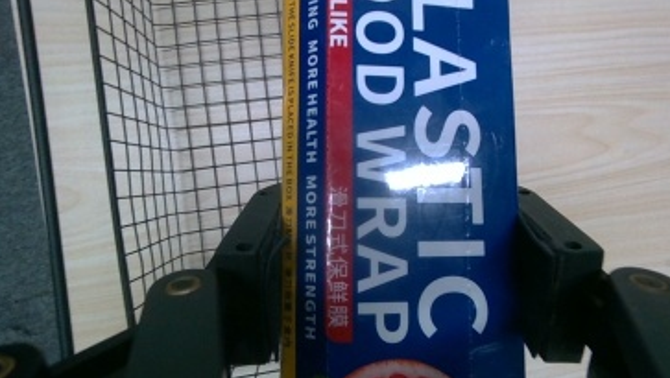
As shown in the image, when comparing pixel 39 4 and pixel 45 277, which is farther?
pixel 45 277

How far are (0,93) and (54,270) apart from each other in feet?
3.35

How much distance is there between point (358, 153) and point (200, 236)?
20.1cm

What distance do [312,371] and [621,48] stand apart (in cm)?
30.6

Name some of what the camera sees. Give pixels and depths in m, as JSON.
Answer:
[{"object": "plastic wrap box", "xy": [414, 170], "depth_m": 0.081}]

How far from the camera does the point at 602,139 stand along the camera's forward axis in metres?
0.27

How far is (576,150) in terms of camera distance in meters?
0.27

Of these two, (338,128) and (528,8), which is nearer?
(338,128)

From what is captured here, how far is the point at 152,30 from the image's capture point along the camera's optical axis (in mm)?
250

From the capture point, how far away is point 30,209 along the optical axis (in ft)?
2.98

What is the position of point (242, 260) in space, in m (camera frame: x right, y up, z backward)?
(-0.016, -0.013, -0.071)

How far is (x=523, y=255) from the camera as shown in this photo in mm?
79

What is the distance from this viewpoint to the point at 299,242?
80 millimetres

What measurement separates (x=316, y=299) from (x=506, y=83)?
61mm

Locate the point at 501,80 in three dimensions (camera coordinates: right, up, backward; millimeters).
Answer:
(36, 24, -85)

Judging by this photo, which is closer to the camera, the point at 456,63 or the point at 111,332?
the point at 456,63

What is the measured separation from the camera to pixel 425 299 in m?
0.08

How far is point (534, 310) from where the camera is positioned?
0.248 ft
